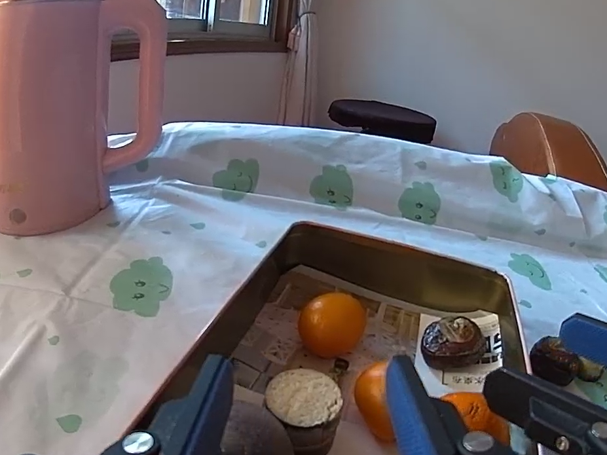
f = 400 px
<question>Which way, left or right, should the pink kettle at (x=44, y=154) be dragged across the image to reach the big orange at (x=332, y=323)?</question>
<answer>Right.</answer>
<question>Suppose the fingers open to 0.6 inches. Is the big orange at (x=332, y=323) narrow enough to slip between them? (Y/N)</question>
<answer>N.</answer>
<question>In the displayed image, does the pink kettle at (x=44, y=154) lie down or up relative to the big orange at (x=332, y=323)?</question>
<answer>Up.</answer>
